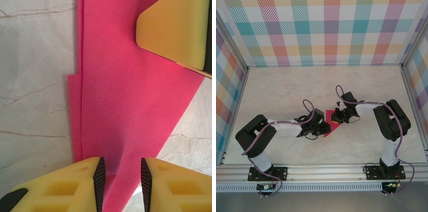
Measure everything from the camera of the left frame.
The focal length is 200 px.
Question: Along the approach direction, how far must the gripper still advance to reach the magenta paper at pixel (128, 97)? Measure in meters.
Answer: 0.021 m.

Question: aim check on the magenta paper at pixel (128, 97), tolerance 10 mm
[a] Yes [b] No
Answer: b

